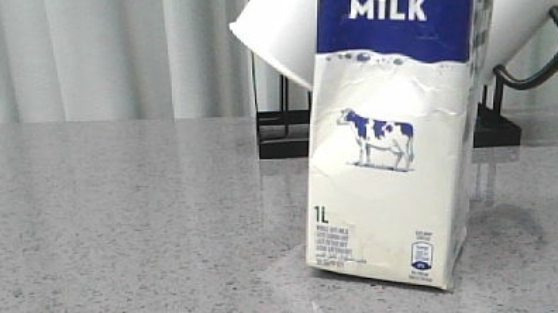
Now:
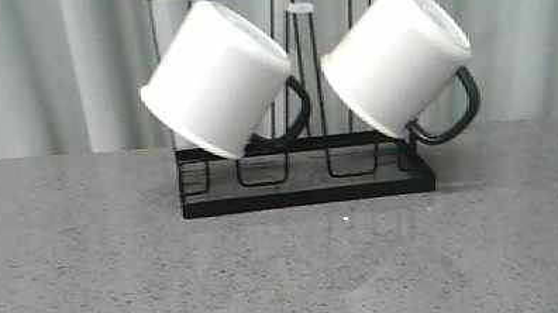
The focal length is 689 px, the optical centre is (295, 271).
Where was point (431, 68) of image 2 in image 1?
[524, 3]
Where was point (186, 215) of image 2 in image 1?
[261, 156]
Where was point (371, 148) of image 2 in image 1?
hidden
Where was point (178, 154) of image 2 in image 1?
[257, 115]
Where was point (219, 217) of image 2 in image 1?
[296, 160]
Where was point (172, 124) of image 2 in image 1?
[258, 51]
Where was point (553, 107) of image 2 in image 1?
out of view
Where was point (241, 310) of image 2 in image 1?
hidden
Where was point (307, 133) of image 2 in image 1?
hidden
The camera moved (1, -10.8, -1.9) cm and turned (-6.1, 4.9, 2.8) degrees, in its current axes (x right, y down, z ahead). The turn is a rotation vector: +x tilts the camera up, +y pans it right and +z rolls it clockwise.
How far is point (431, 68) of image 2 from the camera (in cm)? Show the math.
Same point in image 1: (524, 3)
Lens distortion: small
Without the rotation = (524, 3) rotated by (6.1, -4.9, -2.8) degrees = (454, -88)
Parallax in y = -88 - 68 = -156 px
Pixels from centre = -88 - 271 = -359 px
Depth = (focal length * move down - pixels from centre * move ahead) / parallax = (689 * (-10.8) - (-359) * (-1.9)) / (-156) = (-7441.2 - 682.1) / (-156) = -8123.3 / (-156) = 52.1 cm
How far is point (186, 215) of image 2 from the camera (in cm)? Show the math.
Same point in image 1: (261, 156)
Lens distortion: small
Without the rotation = (261, 156) rotated by (6.1, -4.9, -2.8) degrees = (192, 81)
Parallax in y = 81 - 215 = -134 px
Pixels from centre = 81 - 271 = -190 px
Depth = (focal length * move down - pixels from centre * move ahead) / parallax = (689 * (-10.8) - (-190) * (-1.9)) / (-134) = (-7441.2 - 361) / (-134) = -7802.2 / (-134) = 58.2 cm
